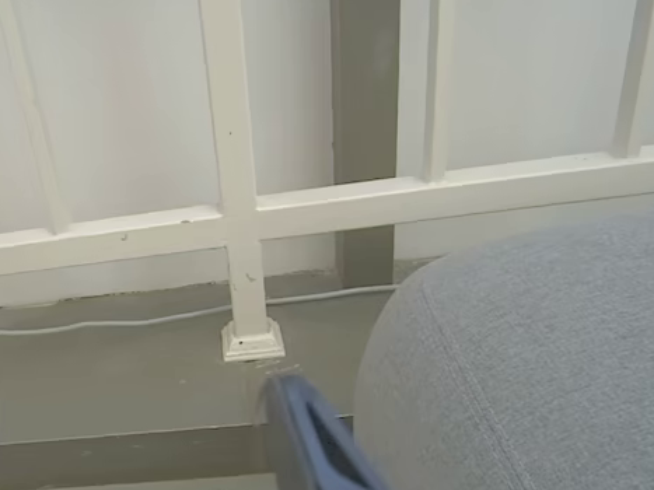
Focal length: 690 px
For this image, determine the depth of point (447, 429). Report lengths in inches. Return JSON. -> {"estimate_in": 14.8}
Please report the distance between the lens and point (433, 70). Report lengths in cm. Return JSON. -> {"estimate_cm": 74.0}
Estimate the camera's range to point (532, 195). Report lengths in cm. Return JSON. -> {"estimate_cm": 79.0}
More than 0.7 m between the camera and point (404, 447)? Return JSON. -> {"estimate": false}
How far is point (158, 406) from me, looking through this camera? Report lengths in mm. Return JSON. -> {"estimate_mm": 735}
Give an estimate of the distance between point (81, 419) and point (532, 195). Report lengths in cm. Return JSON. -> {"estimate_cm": 51.8}
